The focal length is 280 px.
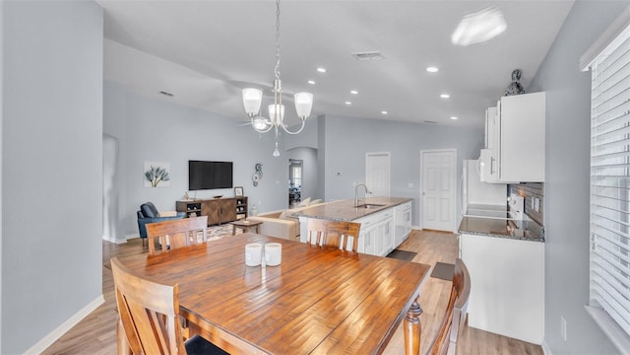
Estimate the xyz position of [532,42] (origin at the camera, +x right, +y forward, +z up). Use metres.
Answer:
(1.59, 2.06, 0.98)

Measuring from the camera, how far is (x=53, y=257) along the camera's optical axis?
89.7 inches

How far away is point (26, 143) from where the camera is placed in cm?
203

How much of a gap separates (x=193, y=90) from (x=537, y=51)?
5.71m

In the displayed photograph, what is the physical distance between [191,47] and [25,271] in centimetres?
297

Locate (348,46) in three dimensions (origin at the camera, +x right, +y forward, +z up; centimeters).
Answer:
(34, 279, 129)

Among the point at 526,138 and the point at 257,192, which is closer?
the point at 526,138

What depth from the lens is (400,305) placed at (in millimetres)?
1143

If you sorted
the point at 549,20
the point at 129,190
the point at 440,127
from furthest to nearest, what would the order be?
the point at 440,127, the point at 129,190, the point at 549,20

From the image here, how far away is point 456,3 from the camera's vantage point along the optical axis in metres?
1.77

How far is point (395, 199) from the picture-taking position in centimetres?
565

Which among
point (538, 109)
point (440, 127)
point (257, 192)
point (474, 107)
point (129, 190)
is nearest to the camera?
point (538, 109)

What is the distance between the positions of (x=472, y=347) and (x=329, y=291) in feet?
5.63

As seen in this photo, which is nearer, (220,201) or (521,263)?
(521,263)

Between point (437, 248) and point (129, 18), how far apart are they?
5870 millimetres

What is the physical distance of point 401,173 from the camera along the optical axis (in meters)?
7.56

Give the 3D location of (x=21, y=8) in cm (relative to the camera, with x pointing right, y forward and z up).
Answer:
(-207, 198, 119)

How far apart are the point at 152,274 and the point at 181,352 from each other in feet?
2.18

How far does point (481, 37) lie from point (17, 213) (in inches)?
140

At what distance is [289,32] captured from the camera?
9.07 feet

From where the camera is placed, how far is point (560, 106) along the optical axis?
72.4 inches

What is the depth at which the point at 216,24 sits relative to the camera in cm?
293

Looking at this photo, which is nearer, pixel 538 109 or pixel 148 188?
pixel 538 109
